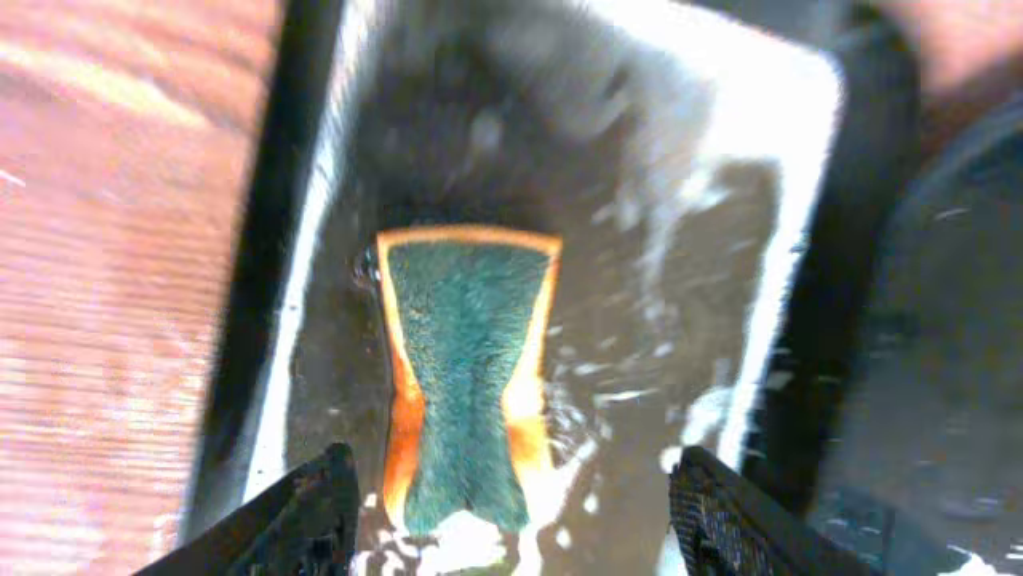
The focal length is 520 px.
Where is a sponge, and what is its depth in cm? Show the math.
Pixel: (467, 274)
Opposite edges: (468, 225), (473, 512)
Span in the image = √((473 - 468)² + (512 - 225)²) = 287 px
Actual span ≈ 8.4 cm
Distance = focal length × actual span / span in the image = 520 × 8.4 / 287 = 15.2 cm
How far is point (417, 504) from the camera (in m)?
0.152
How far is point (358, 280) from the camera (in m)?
0.165
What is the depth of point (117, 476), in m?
0.164
